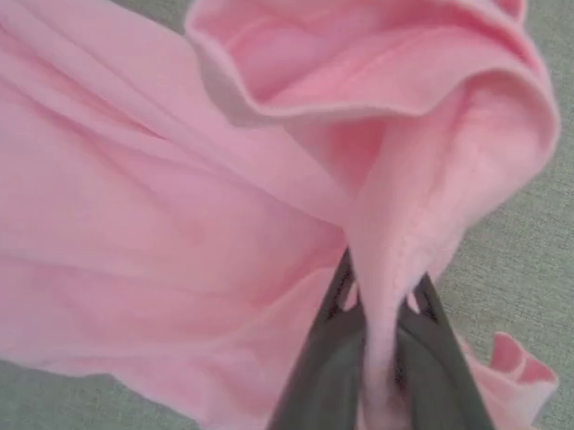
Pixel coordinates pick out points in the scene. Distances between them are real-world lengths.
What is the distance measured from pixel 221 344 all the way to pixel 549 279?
130mm

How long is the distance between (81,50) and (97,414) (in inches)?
5.58

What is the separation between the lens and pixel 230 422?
0.176 metres

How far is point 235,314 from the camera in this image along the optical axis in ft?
0.564

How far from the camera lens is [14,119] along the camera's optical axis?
0.180 m

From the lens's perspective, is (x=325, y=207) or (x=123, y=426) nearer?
(x=325, y=207)

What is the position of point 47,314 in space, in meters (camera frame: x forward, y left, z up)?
(0.185, 0.087, -0.037)

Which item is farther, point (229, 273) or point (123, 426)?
point (123, 426)

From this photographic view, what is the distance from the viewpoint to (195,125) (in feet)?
0.559

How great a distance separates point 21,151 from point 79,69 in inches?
1.41

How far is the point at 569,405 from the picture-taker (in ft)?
0.565

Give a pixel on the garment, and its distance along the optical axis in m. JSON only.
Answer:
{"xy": [48, 183], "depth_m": 0.179}

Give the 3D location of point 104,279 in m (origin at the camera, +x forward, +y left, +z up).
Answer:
(0.181, 0.066, -0.024)

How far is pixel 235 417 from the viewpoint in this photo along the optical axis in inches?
6.90

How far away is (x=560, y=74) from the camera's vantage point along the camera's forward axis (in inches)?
6.74

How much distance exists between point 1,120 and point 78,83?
0.099 feet

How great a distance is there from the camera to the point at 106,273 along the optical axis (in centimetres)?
17.8
